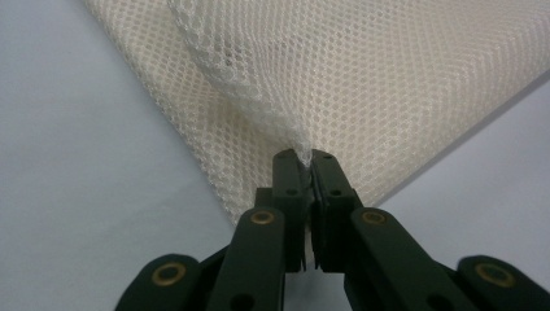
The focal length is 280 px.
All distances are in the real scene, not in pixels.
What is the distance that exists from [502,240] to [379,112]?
0.09 meters

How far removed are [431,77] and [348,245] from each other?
0.11 metres

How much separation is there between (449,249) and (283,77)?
0.11 meters

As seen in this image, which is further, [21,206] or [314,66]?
[314,66]

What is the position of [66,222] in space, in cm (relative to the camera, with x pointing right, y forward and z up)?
(-8.6, 11.5, -2.7)

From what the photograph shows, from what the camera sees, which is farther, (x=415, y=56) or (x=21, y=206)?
(x=415, y=56)

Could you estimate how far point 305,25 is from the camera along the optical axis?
0.16 m

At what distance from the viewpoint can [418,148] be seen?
0.13 meters

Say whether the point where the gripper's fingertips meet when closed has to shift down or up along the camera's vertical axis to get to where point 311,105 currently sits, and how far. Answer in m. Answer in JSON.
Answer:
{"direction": "up", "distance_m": 0.031}

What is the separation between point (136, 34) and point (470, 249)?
0.640 ft

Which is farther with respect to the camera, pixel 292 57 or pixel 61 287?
pixel 292 57

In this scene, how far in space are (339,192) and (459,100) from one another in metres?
0.11

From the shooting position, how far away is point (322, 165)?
9.3cm

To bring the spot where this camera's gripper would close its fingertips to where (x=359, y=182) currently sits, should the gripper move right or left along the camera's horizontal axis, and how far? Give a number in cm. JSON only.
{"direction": "right", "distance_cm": 2.4}

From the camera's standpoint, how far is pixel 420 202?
131mm

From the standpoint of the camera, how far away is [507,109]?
16.9cm

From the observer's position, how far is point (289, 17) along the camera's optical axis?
0.529 feet

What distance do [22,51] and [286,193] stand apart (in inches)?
6.09

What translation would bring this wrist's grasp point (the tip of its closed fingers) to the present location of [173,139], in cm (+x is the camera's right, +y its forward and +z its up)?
(-5.3, 0.7, 1.4)

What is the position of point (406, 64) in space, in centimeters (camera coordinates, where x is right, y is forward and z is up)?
(7.4, 15.8, 5.2)

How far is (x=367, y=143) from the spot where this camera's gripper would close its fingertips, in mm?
35

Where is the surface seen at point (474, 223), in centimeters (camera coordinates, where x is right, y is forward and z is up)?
(9.8, 13.7, -3.3)

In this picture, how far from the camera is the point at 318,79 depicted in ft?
0.48

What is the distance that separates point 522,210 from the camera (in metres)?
0.14

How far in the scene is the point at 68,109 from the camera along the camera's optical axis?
133 millimetres
